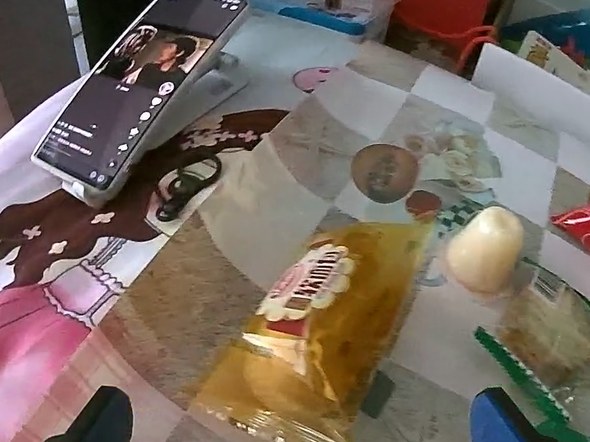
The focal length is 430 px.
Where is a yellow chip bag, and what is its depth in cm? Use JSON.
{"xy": [290, 382], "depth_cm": 13.6}
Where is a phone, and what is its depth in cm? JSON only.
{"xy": [111, 120], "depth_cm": 22.5}
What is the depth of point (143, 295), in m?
0.157
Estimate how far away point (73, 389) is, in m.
0.132
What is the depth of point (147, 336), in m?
0.159
